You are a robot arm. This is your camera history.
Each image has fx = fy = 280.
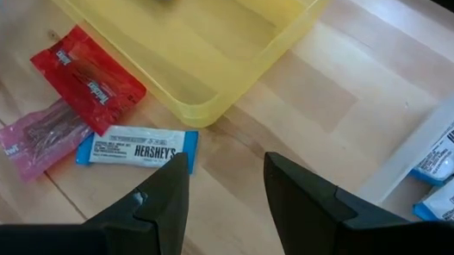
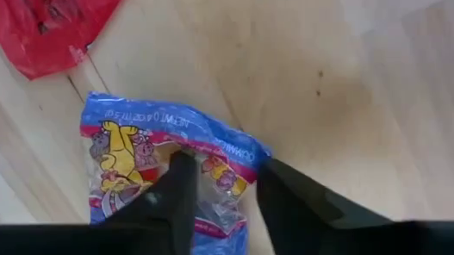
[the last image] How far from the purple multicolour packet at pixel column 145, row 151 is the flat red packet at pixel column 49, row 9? It comes to 5.7cm.
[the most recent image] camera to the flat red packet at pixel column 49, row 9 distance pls It's 8.9cm away.
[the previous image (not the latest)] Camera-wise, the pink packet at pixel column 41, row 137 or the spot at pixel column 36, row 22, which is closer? Closer: the pink packet at pixel column 41, row 137
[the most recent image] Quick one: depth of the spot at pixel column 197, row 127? I'd say 8.9cm.
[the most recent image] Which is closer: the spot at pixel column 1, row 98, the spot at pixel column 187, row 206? I'd say the spot at pixel column 187, row 206.
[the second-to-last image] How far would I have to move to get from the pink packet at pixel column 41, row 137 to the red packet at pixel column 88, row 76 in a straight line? That's roughly 6.1cm.
